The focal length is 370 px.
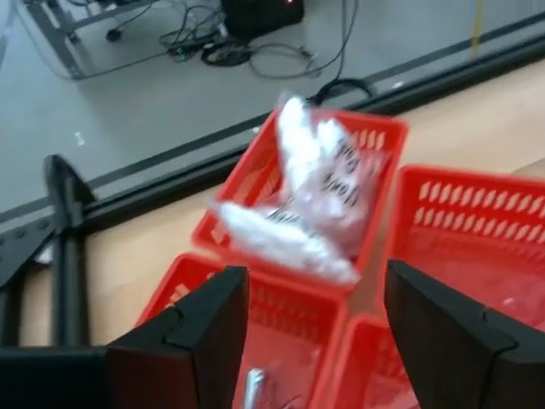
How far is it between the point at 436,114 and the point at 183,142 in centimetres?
159.8

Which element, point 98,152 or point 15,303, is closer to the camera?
point 15,303

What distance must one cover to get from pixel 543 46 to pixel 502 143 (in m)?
0.148

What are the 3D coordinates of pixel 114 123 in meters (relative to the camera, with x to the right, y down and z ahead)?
(-0.873, -0.448, 2.050)

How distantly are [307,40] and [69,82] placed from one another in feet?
5.154

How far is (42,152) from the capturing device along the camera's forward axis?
200.1 centimetres

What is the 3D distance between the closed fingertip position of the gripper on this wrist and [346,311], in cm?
9.9

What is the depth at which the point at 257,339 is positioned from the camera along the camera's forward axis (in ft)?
0.822

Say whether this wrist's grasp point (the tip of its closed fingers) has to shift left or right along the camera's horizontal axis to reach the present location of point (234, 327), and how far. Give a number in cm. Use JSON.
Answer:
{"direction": "left", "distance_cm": 2.1}

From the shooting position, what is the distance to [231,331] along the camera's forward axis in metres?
0.080

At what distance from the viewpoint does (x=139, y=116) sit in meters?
2.045

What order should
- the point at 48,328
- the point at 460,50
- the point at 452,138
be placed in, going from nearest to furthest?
1. the point at 48,328
2. the point at 452,138
3. the point at 460,50

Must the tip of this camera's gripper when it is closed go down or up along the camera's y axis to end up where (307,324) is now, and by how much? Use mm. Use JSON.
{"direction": "down", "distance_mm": 55}

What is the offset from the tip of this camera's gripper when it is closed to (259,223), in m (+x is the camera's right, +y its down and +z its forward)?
(-0.020, -0.009, 0.103)

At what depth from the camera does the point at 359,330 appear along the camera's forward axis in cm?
19.3

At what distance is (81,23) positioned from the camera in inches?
100.21

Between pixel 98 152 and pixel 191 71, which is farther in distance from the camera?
pixel 191 71

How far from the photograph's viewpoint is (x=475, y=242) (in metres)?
0.267

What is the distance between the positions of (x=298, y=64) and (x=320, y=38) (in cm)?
28.5

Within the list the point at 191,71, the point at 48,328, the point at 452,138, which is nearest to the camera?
the point at 48,328

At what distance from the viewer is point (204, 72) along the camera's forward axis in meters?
2.209

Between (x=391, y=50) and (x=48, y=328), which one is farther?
(x=391, y=50)

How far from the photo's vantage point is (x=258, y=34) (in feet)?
7.698

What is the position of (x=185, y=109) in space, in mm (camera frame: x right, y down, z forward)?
(-467, -511, 2000)

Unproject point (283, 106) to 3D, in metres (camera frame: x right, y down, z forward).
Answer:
(0.008, -0.067, 0.251)

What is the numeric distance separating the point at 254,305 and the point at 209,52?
7.704 ft

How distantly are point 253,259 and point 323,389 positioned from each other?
8.3cm
